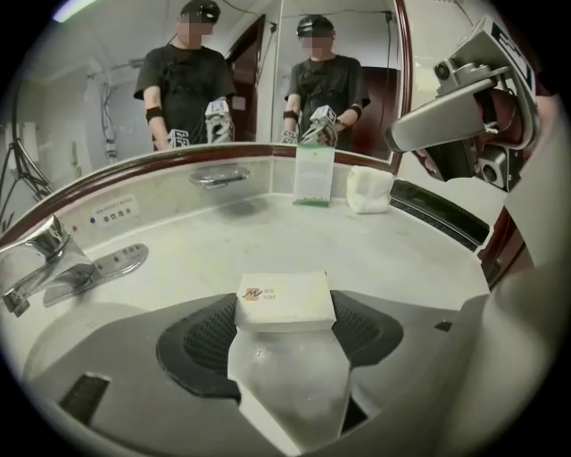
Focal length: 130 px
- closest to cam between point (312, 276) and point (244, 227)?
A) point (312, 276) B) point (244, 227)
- A
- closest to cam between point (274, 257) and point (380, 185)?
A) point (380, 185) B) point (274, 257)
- B
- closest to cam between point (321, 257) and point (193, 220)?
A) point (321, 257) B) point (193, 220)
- A
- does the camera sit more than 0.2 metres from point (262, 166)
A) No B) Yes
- B
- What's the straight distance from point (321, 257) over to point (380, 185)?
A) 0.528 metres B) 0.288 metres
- B
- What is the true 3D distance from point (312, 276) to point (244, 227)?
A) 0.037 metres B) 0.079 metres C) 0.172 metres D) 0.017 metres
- C
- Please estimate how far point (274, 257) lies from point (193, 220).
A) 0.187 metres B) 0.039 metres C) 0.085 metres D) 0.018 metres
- A
